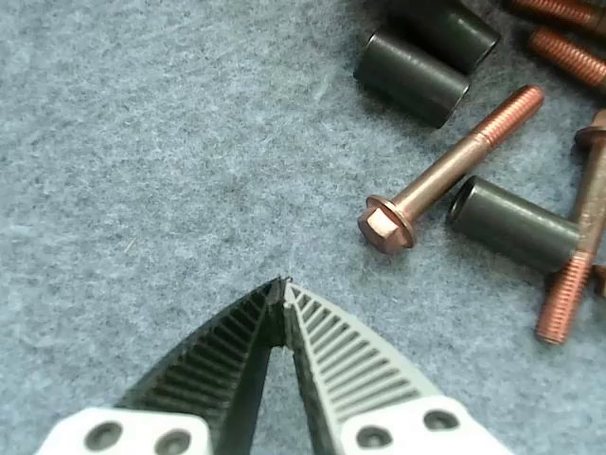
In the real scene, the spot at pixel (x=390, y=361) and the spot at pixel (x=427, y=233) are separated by 61 mm, point to point.
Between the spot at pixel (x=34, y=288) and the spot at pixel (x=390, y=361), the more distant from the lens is the spot at pixel (x=34, y=288).
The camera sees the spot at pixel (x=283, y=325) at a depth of 118 mm.
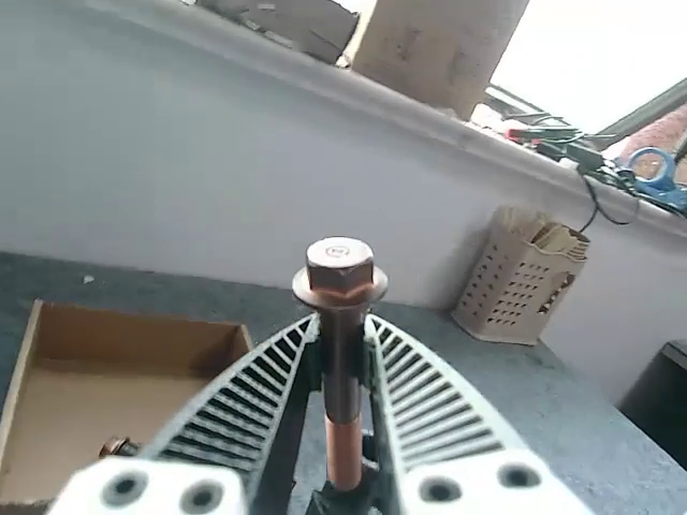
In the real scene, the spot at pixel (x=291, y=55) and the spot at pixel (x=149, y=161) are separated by 163 mm, point to point.
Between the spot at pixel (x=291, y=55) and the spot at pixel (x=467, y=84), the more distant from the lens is the spot at pixel (x=467, y=84).
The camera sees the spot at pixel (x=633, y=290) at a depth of 939 mm.
